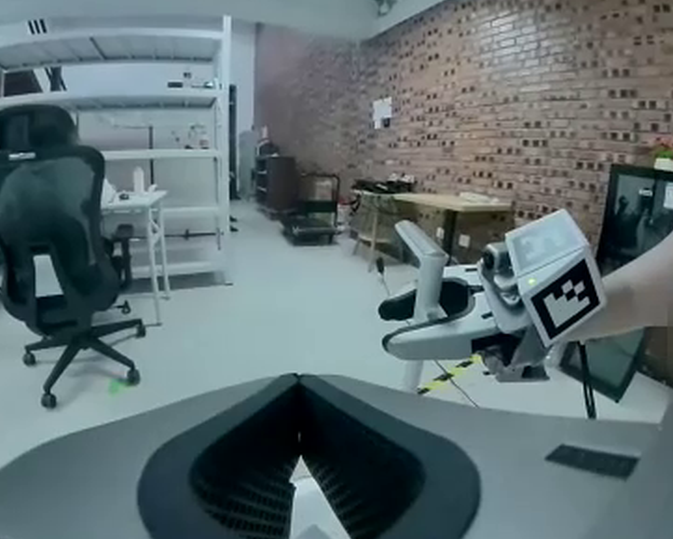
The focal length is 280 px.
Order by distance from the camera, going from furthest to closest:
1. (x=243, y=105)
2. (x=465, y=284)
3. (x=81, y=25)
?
(x=243, y=105)
(x=81, y=25)
(x=465, y=284)

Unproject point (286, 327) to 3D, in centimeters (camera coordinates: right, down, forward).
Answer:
(-30.1, 35.8, 170.0)

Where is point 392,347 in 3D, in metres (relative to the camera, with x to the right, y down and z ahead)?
(0.050, 0.070, 0.251)

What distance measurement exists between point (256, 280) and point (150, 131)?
2.338 metres

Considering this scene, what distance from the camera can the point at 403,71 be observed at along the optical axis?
244.7 centimetres

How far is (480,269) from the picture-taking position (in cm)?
27.8

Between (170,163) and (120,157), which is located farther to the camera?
(170,163)

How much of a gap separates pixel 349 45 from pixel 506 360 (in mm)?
4128

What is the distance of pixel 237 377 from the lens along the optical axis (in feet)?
4.121

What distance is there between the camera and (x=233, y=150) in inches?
278.41

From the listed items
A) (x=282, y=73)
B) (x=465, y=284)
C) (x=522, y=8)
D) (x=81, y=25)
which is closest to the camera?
(x=465, y=284)

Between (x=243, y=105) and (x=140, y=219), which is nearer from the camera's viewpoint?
(x=140, y=219)

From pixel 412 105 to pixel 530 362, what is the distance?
286.9cm

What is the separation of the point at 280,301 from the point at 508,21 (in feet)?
8.833

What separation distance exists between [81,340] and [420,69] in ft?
10.813

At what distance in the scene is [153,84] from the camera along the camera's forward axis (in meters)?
3.796

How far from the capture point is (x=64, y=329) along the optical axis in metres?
0.812

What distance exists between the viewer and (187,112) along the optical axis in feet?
6.481

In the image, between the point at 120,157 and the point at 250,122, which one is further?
the point at 250,122

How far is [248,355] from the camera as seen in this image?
4.650 ft

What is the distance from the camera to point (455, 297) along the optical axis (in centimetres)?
29.2

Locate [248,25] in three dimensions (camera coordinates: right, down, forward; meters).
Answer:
(-2.230, -6.638, 5.689)

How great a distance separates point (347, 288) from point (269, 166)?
2839 mm
